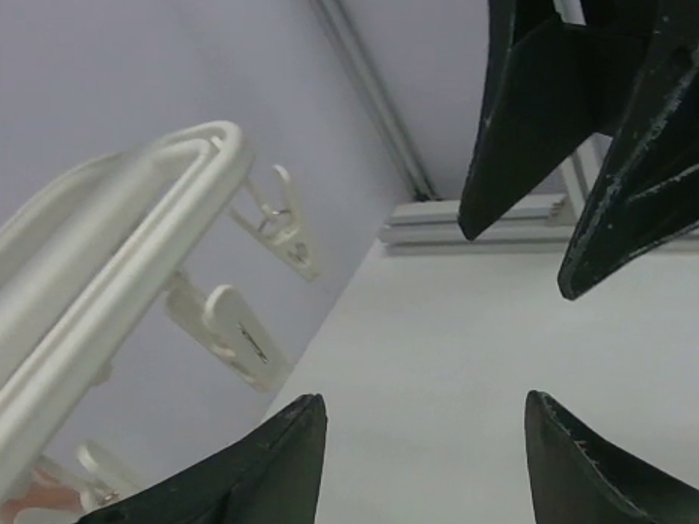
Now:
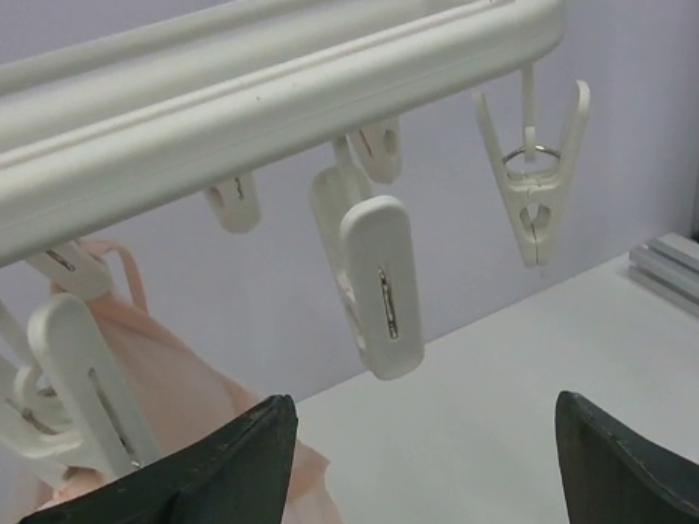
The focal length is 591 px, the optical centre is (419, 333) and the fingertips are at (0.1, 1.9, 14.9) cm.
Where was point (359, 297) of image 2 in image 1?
[236, 351]
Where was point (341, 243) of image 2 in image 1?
[207, 327]
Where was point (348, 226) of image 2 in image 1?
[210, 314]
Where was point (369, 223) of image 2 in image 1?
[220, 305]
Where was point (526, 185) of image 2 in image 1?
[281, 238]
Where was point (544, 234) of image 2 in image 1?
[309, 258]
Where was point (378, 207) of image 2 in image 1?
[220, 293]
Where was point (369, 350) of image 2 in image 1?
[258, 380]
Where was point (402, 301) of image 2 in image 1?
[259, 338]
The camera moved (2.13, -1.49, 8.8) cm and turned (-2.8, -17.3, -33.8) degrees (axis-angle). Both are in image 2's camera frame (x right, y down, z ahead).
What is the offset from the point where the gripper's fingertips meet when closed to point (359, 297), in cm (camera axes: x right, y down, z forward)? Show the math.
In image 1: (236, 351)
Lens distortion: small
Corrected for the turn = (236, 351) rotated by (2.8, 17.3, 33.8) degrees = (438, 273)
Shift in x = 438 − 359 = 79 px
Pixels from centre = 438 − 419 = 19 px
Depth = (focal length × move right − pixels from centre × move ahead) ÷ shift = (591 × 2.13 − 19 × 8.8) ÷ 79 = (1258.83 − 167.2) ÷ 79 = 1091.63 ÷ 79 = 13.8 cm
Right of the camera = (x − centre x) × depth ÷ focal length = (359 − 419) × 13.8 ÷ 591 = -1.4 cm
Down from the camera = (y − centre y) × depth ÷ focal length = (297 − 333) × 13.8 ÷ 591 = -0.8 cm
Offset = (right, down, depth) − fingertips = (-1.4, -0.8, 13.8) − (0.1, 1.9, 14.9) = (-1.5, -2.7, -1.1) cm
Between the fingers? no
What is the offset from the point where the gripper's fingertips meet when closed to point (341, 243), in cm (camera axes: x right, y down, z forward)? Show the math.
In image 1: (207, 327)
Lens distortion: small
Corrected for the turn = (207, 327) rotated by (2.8, 17.3, 33.8) degrees = (428, 239)
Shift in x = 428 − 341 = 87 px
Pixels from centre = 428 − 419 = 9 px
Depth = (focal length × move right − pixels from centre × move ahead) ÷ shift = (591 × 2.13 − 9 × 8.8) ÷ 87 = (1258.83 − 79.2) ÷ 87 = 1179.63 ÷ 87 = 13.6 cm
Right of the camera = (x − centre x) × depth ÷ focal length = (341 − 419) × 13.6 ÷ 591 = -1.8 cm
Down from the camera = (y − centre y) × depth ÷ focal length = (243 − 333) × 13.6 ÷ 591 = -2.1 cm
Offset = (right, down, depth) − fingertips = (-1.8, -2.1, 13.6) − (0.1, 1.9, 14.9) = (-1.9, -4.0, -1.3) cm
Between the fingers? no
